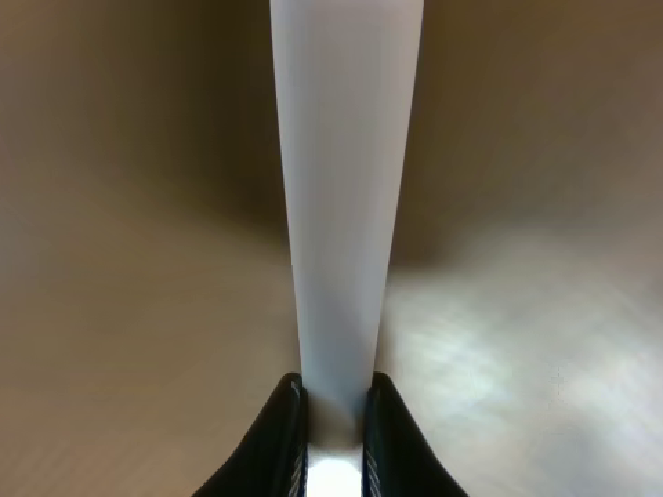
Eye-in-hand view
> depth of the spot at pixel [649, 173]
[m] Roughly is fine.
Approx. 0.10 m.
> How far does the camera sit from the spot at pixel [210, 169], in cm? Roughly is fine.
Approx. 12 cm.
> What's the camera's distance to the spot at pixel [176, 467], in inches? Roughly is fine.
Approx. 6 in.
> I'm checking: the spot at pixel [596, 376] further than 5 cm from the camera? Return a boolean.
True
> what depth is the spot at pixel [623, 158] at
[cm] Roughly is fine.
Approx. 10 cm.
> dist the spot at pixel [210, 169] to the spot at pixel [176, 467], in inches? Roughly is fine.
Approx. 4 in.
